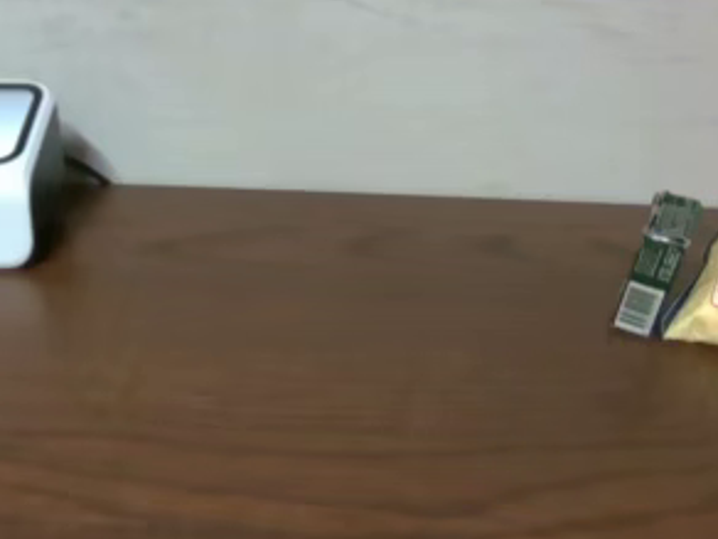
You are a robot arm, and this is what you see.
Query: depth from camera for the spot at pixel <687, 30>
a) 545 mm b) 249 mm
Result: a
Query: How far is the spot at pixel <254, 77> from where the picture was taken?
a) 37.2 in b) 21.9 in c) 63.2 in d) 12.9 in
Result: b
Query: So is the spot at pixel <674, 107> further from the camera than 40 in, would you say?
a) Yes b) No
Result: b
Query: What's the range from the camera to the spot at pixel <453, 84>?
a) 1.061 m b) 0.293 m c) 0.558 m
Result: c
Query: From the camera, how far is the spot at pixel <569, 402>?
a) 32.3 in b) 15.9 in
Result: b
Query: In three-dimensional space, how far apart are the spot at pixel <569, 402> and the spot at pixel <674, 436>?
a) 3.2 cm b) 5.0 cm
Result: b
